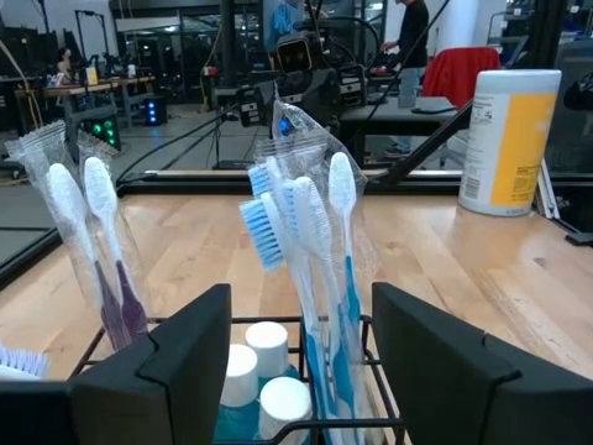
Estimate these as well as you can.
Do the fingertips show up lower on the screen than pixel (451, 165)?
yes
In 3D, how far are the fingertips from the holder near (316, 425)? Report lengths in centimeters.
8.0 cm
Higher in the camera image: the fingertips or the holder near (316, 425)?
the fingertips
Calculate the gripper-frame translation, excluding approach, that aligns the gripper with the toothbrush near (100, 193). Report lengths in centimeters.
9.1 cm left, then 0.3 cm up
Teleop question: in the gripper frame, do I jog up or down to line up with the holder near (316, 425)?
down
